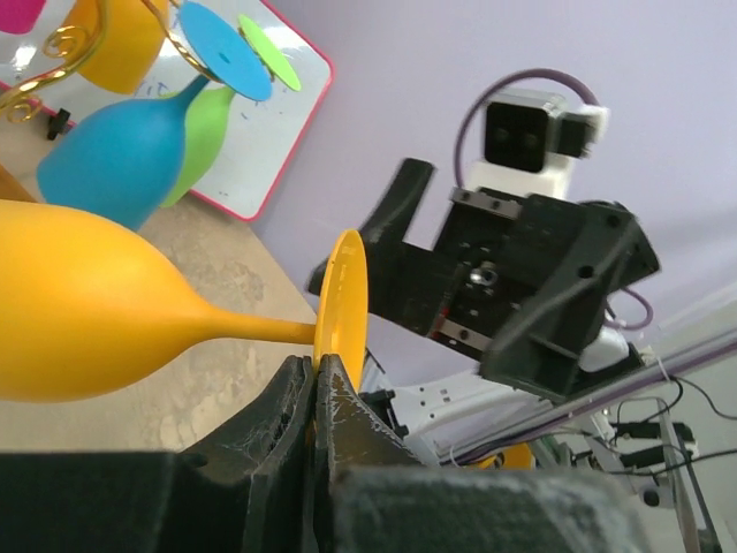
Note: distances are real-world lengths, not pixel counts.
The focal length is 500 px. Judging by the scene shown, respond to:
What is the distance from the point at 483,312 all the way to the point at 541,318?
7.8 cm

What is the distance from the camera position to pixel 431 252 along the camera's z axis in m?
0.305

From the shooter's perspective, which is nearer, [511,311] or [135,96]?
[511,311]

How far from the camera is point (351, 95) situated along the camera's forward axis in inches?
32.20

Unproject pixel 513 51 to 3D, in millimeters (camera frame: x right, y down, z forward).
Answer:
(216, -338, 755)

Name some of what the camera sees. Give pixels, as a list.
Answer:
- glass (20, 300)

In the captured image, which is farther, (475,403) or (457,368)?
(457,368)

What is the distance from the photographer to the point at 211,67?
29.2cm

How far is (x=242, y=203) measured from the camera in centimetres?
78.5

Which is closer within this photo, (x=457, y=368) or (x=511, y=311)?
(x=511, y=311)

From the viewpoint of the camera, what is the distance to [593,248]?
245 mm

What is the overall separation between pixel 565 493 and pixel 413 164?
0.295 metres

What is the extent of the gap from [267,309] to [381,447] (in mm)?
725

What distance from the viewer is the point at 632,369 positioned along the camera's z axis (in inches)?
22.44

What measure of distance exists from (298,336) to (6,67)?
0.630m

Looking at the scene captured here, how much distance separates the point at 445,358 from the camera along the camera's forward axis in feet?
3.057

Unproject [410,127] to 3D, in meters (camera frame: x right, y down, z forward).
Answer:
(0.068, -0.245, 0.820)

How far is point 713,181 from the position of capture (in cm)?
77.5
